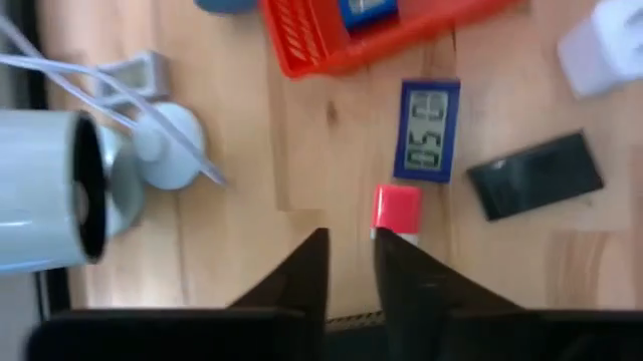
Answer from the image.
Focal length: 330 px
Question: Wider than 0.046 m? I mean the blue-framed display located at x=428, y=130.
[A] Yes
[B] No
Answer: B

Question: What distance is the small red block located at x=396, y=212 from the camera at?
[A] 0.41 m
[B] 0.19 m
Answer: B

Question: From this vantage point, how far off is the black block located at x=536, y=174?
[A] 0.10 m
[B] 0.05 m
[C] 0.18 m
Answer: C

